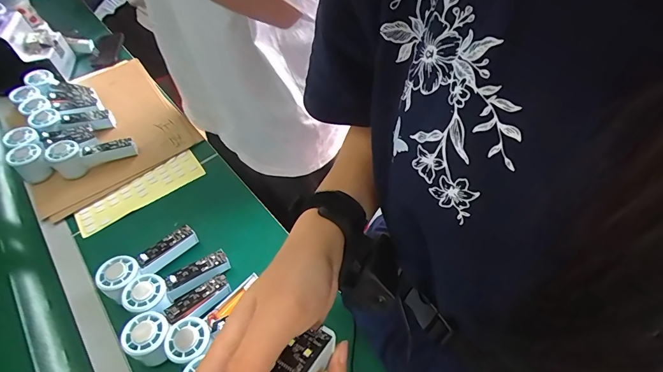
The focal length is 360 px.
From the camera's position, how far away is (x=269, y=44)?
53.4 cm

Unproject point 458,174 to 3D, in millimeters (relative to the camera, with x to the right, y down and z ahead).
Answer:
(68, -6, 196)

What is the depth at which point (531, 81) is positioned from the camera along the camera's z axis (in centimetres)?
16.1

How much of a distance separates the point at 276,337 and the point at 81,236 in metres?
0.62

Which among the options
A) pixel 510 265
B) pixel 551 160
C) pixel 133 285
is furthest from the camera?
pixel 133 285

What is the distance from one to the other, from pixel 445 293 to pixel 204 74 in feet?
2.04

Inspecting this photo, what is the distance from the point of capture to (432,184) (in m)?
0.21

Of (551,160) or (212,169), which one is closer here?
(551,160)

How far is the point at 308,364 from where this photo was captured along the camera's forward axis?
185 mm

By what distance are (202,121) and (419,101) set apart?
2.139ft

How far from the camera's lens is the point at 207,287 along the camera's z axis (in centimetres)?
52.8

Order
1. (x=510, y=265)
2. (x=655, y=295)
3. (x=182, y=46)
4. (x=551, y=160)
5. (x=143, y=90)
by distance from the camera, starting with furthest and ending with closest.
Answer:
(x=143, y=90) → (x=182, y=46) → (x=510, y=265) → (x=551, y=160) → (x=655, y=295)

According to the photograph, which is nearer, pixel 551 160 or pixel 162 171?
pixel 551 160

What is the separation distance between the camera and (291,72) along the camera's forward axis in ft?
1.86

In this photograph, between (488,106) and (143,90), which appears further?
(143,90)

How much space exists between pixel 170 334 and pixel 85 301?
235mm

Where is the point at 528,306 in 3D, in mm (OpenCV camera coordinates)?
(100, 61, 186)

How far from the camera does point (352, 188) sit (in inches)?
11.58

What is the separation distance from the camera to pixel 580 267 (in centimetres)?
15.7

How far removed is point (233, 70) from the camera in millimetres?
760

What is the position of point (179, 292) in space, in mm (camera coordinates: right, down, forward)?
(-223, 157, 536)

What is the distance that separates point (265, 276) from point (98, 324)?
0.58 metres

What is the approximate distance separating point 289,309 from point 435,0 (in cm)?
17.5
